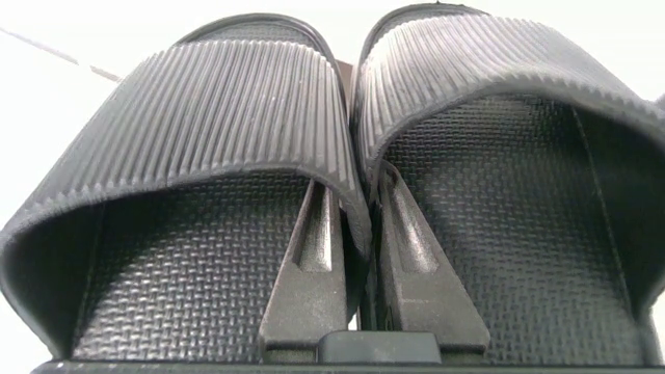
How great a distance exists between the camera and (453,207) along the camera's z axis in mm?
161

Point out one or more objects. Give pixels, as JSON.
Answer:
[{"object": "black slippers", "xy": [239, 135]}]

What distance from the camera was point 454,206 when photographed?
161 millimetres
